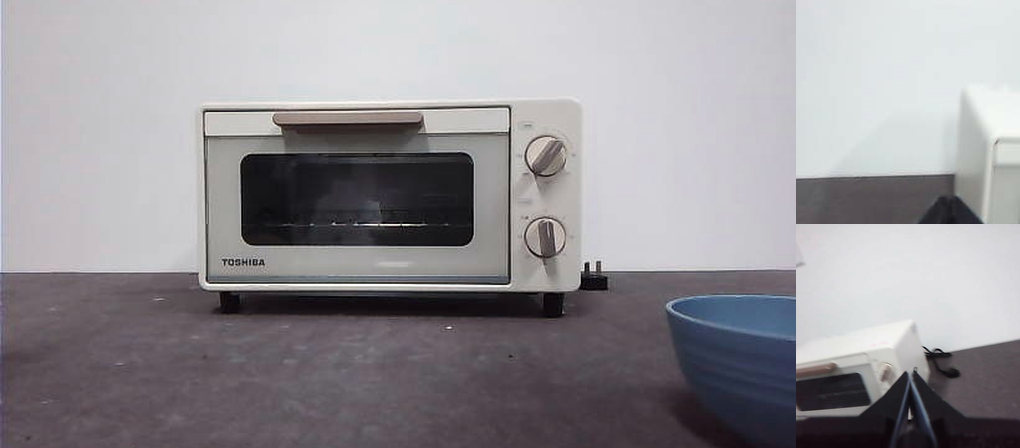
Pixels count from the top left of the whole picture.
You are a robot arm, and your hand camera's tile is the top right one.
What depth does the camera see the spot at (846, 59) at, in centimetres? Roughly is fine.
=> 73 cm.
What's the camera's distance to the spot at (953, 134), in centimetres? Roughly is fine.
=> 78 cm.
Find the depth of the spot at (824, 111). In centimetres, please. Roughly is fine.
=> 75 cm.
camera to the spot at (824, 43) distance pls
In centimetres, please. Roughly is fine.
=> 72 cm.
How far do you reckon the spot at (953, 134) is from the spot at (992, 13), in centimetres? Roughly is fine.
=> 21 cm.
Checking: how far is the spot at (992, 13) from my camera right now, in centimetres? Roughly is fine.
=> 72 cm.
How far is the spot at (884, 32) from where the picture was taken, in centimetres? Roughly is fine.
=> 73 cm.
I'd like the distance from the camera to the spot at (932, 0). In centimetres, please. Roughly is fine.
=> 72 cm.
